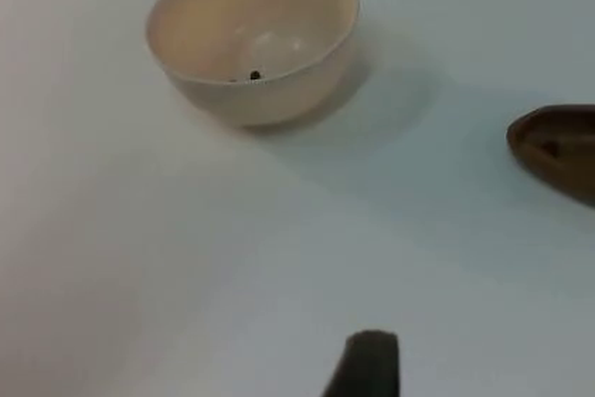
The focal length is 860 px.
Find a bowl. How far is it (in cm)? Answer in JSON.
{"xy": [251, 34], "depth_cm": 65.5}
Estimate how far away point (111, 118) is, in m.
0.628
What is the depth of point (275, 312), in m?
0.497
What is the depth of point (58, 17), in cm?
72.1
